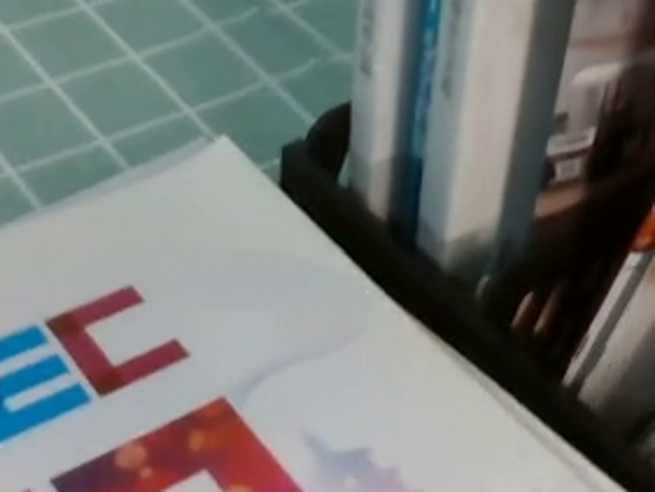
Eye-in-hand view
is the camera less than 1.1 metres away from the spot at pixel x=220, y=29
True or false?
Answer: true
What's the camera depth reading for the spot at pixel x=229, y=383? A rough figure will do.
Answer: 0.36 metres
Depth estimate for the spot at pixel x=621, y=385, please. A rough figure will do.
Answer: 0.39 metres
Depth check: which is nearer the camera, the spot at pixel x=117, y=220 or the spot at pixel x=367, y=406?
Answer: the spot at pixel x=367, y=406
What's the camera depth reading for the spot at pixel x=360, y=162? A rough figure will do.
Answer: 0.43 metres
